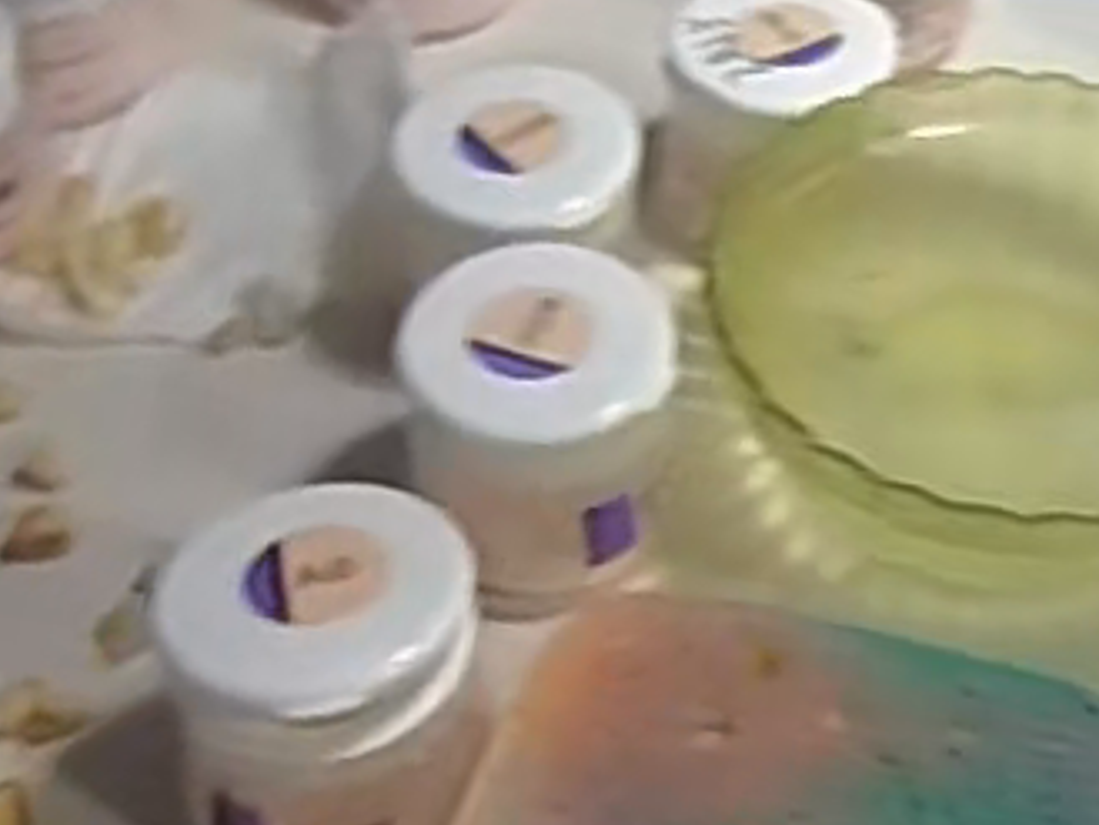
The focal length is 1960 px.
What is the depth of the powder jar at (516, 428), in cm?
37.3
